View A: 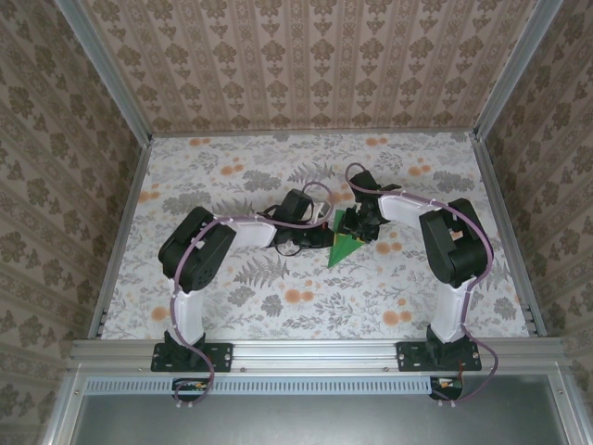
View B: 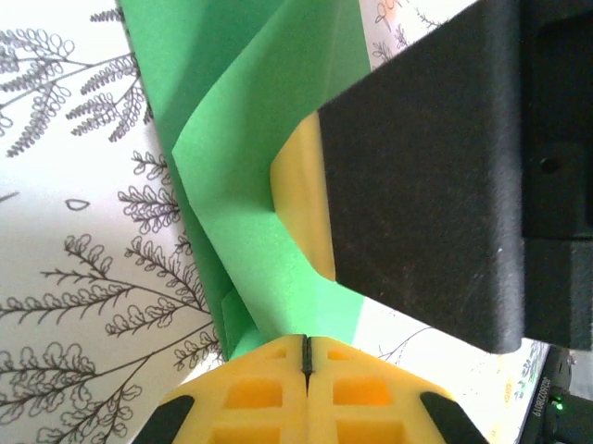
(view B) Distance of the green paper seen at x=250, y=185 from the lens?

~102mm

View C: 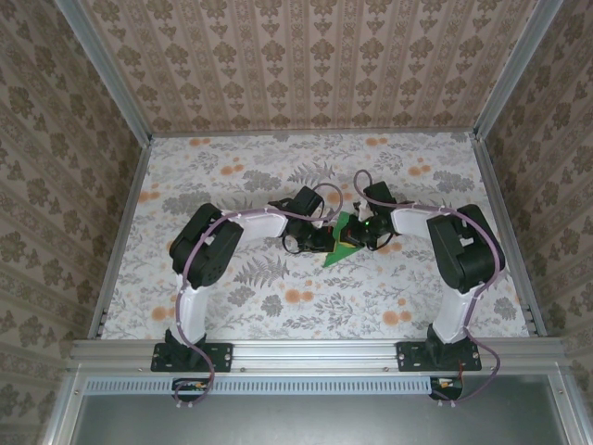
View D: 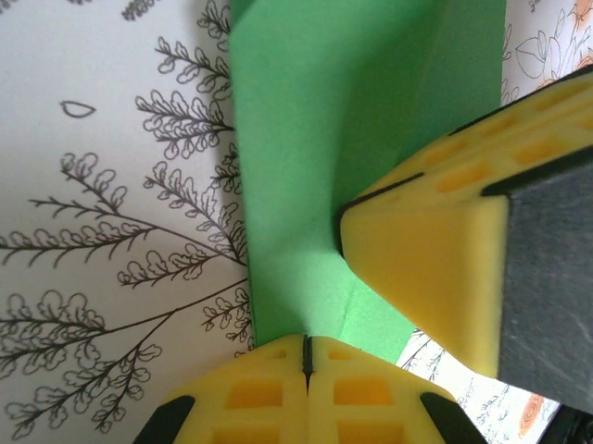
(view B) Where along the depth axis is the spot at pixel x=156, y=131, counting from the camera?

~88mm

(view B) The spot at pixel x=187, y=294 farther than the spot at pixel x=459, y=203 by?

~37mm

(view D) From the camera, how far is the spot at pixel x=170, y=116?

~63mm

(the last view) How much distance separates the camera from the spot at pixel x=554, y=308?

~55mm

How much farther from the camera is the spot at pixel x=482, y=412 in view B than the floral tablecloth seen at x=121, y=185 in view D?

185mm

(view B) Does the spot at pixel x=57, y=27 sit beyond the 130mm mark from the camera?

no

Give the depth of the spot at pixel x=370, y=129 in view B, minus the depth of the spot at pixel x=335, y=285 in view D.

-29mm

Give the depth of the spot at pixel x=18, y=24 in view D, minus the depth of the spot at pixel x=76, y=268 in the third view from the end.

-28mm

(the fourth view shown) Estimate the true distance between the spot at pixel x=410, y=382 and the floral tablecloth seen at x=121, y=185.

~63mm

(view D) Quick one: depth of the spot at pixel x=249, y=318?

~83mm

